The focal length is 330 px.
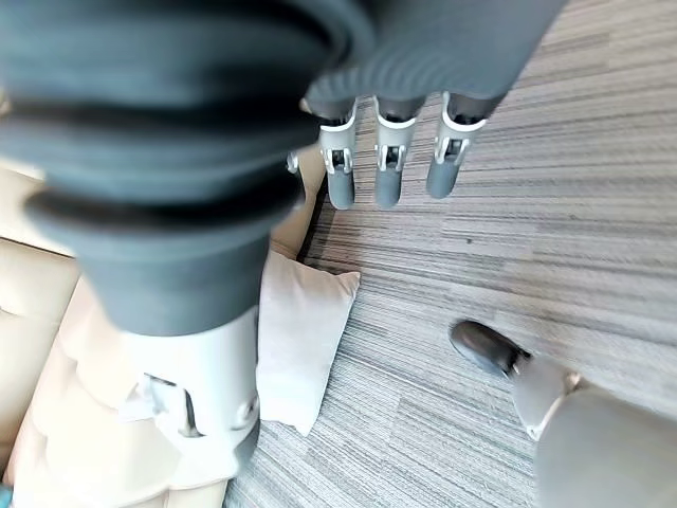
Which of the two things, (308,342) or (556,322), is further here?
(308,342)

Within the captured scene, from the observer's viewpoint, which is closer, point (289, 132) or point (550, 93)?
point (289, 132)

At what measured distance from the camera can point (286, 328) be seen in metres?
0.697

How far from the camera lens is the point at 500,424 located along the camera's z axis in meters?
0.565

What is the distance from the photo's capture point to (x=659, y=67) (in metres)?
0.537

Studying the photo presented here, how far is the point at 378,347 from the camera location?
0.731 meters

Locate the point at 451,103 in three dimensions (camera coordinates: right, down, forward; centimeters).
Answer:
(4.3, -5.6, 11.1)

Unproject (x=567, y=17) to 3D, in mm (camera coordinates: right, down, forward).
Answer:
(484, -503, 649)

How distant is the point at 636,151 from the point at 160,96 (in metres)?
0.740

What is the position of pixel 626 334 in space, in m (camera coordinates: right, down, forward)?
(0.449, 0.094, 0.491)

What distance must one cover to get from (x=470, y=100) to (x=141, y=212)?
0.307ft

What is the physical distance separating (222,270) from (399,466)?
0.718 m

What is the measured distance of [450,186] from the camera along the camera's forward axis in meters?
0.173

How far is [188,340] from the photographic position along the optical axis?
2.78 inches

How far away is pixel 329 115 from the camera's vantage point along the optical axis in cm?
11.4

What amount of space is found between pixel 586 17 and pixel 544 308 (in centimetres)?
57.0

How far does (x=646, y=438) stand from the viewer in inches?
9.18

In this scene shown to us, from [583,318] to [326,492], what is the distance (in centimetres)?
60.8

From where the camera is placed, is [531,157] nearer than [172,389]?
No

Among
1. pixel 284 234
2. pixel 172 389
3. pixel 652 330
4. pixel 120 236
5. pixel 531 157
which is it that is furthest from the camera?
pixel 284 234

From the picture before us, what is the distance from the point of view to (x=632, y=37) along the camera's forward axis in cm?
57.1

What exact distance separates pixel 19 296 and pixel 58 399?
392 millimetres

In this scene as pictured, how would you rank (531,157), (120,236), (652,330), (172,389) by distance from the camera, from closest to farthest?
(120,236) → (172,389) → (652,330) → (531,157)
